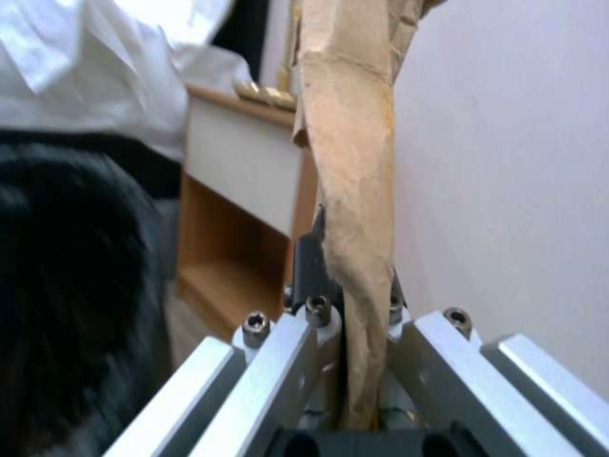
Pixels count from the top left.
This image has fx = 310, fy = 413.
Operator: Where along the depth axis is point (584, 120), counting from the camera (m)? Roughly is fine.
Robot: 0.55m from the camera.
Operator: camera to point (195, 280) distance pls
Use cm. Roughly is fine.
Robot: The depth is 81cm.
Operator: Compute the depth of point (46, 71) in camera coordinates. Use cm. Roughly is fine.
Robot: Depth: 53cm.
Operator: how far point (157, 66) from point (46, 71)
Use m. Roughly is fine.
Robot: Just about 0.27m.
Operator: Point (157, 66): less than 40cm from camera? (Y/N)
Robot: N
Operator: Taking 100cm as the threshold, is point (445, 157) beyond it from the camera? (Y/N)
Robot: N
